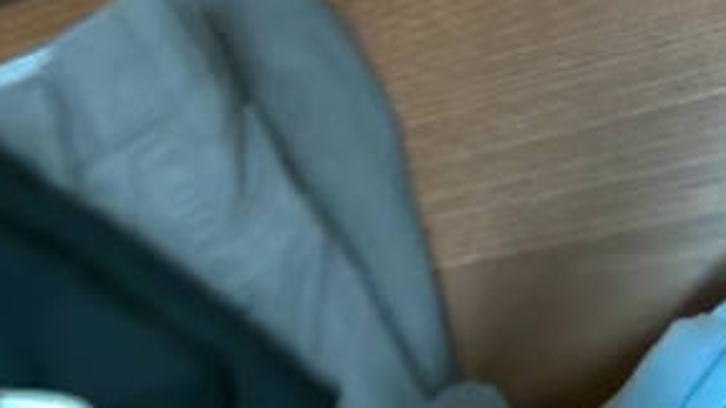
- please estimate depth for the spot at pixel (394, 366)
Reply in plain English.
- The distance from the camera to the spot at pixel (394, 366) is 27.6cm.
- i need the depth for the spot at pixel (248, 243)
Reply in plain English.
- In camera coordinates, the spot at pixel (248, 243) has a depth of 27.9cm.
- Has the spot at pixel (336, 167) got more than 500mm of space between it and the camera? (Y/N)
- N
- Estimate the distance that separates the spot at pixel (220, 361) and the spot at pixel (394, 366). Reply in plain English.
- The distance from the spot at pixel (220, 361) to the spot at pixel (394, 366) is 5.8cm.
